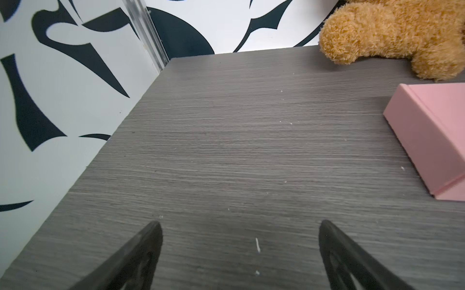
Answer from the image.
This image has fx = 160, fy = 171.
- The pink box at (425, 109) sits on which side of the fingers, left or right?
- Compared with the jaws, the pink box is off to the right.
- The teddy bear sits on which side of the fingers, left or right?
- Compared with the jaws, the teddy bear is off to the right.
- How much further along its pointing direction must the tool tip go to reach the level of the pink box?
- The forward distance from the fingertips along the gripper's pointing direction to the pink box is 8.1 centimeters.
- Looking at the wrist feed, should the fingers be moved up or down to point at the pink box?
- To face the pink box head-on, the arm should shift in its camera frame up.
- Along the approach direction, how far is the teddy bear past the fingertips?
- Measured along the approach axis, the fingertips are short of the teddy bear by 21.6 centimeters.
